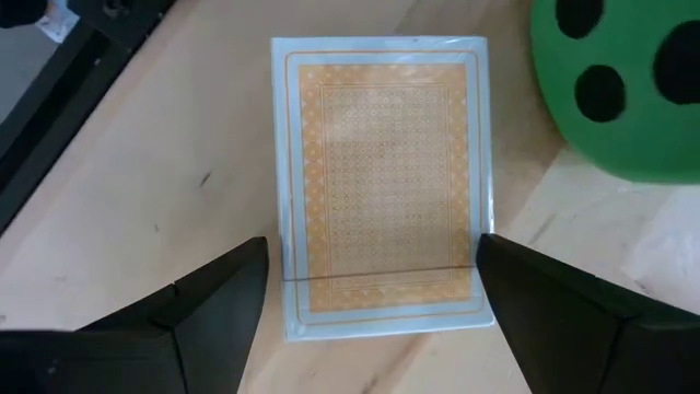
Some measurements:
### From the camera's view, can you rule out the green die at pixel (x=634, y=81) being to the left of the card pack at pixel (x=380, y=187)?
yes

### Suppose a tracker confused the two and placed the green die at pixel (x=634, y=81) at the card pack at pixel (x=380, y=187)'s location. In the image, is its error toward the left or right?
left

